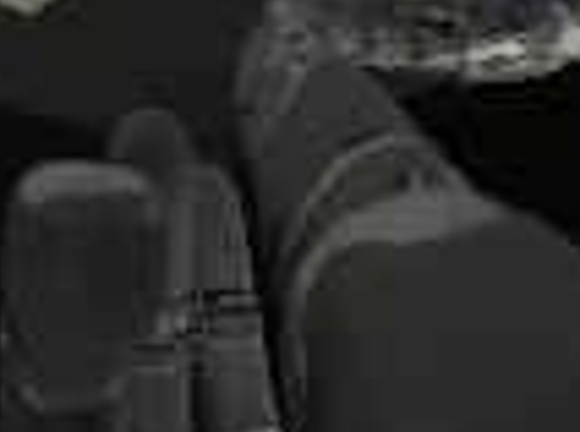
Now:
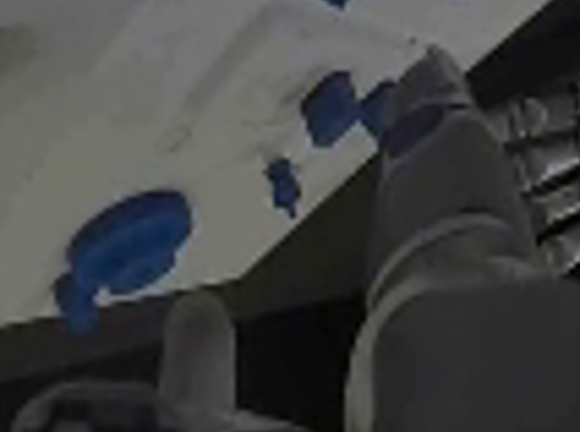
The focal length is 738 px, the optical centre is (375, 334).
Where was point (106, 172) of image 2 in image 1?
out of view
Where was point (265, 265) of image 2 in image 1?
[52, 26]
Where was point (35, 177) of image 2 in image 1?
out of view
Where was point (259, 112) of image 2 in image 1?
out of view
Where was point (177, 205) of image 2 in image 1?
out of view
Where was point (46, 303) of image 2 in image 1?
out of view
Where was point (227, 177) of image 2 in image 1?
out of view
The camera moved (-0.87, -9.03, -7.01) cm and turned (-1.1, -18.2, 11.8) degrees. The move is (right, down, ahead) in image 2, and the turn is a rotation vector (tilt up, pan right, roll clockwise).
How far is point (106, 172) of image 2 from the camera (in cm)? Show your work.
In image 1: out of view, so can't triangulate
Estimated depth ≈ 27.7 cm
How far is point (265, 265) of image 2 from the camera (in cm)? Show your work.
In image 1: (52, 26)
Lens distortion: too large to triangulate
Estimated depth ≈ 52.7 cm
